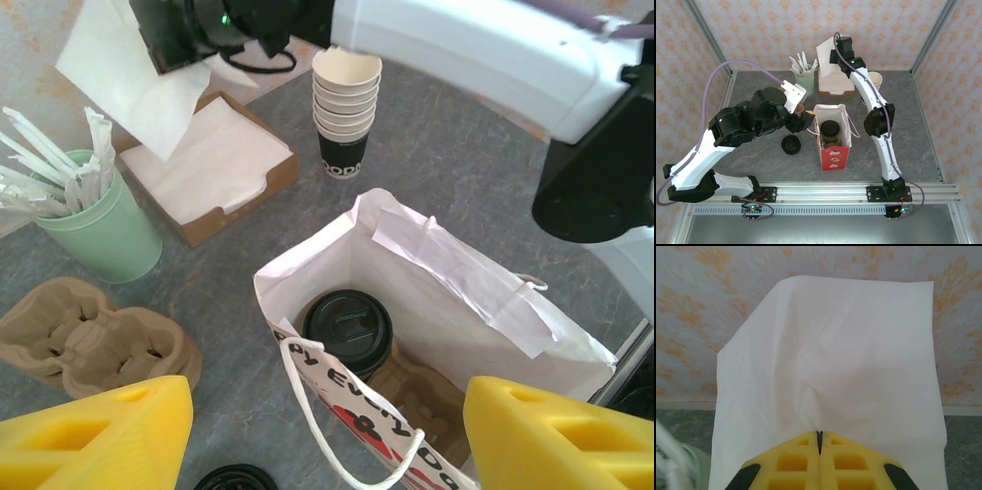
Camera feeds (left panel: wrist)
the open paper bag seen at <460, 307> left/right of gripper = Right.
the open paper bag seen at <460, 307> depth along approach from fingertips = 20.3cm.
